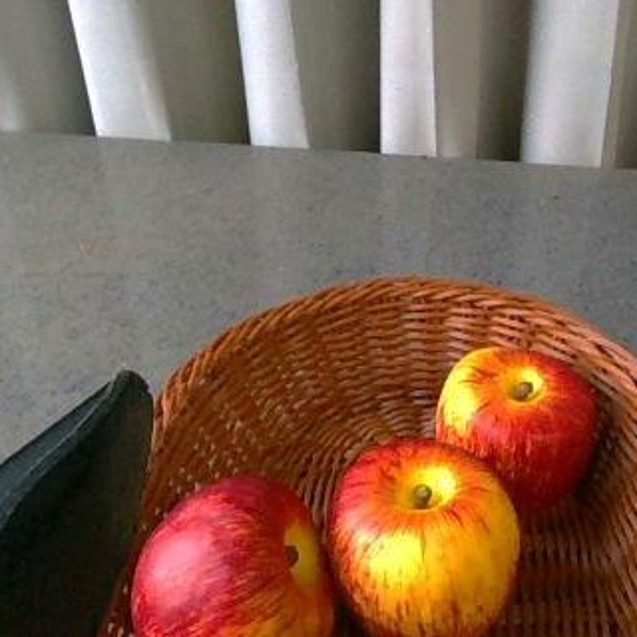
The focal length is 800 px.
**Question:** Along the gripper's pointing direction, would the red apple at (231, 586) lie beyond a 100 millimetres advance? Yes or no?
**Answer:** No.

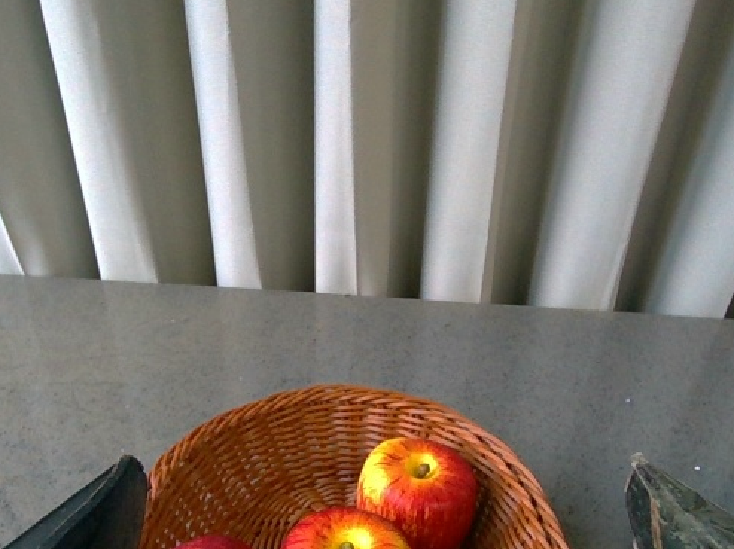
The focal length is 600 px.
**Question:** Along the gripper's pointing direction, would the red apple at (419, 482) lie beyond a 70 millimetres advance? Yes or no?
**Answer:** Yes.

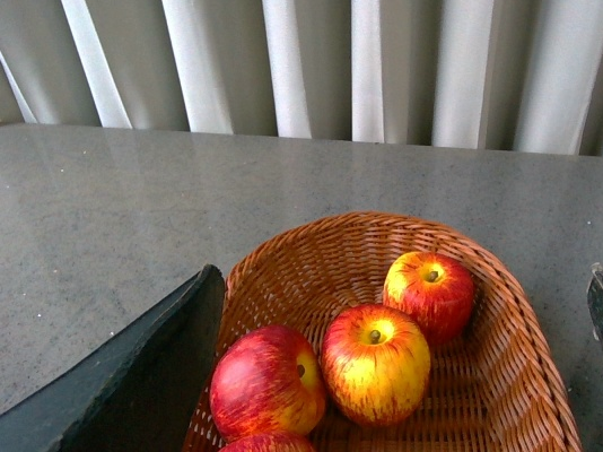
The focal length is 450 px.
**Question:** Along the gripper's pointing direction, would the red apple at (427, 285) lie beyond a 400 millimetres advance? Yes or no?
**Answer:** No.

